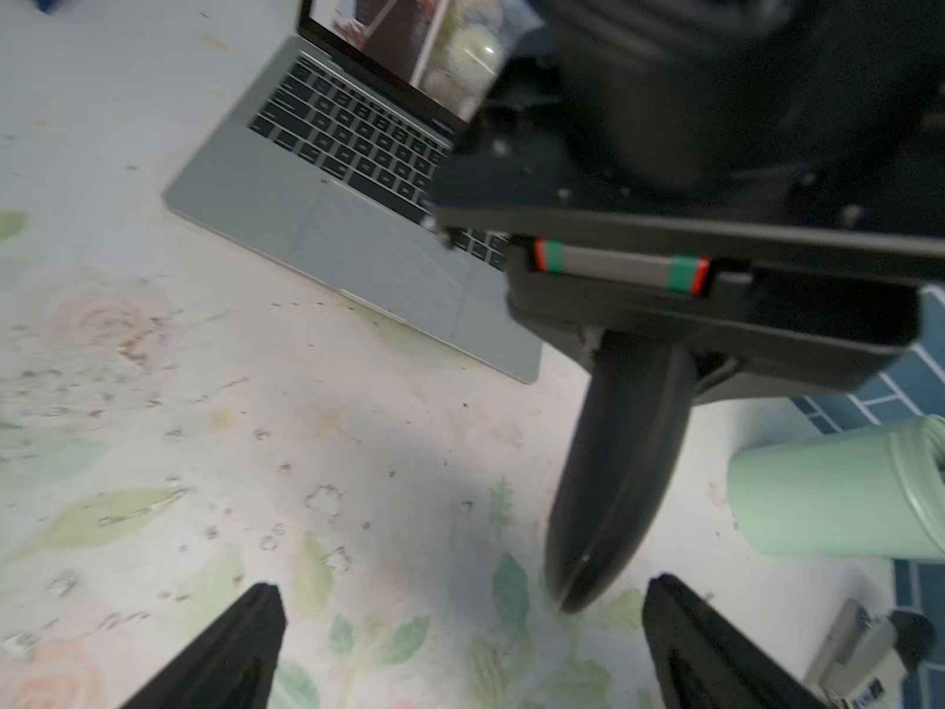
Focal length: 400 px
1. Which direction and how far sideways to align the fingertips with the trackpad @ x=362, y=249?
7.8 centimeters left
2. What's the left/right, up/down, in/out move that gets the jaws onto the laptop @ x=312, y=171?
12.4 centimeters left; 7.6 centimeters up; 30.9 centimeters forward
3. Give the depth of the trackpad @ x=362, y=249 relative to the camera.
32.9 centimeters
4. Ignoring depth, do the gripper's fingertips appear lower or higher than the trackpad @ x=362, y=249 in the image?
lower
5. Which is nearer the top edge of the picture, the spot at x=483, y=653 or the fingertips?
the fingertips
